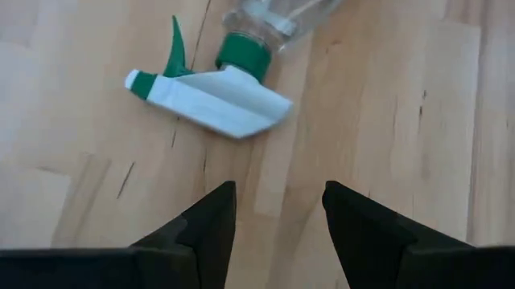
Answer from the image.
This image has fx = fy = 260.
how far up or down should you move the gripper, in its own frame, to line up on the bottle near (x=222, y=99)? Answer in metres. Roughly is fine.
It's 0.03 metres up.
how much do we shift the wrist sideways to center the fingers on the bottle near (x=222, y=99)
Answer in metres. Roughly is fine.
It's 0.03 metres to the left.
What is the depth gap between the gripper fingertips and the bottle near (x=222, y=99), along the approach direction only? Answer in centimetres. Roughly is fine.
Approx. 7 centimetres.
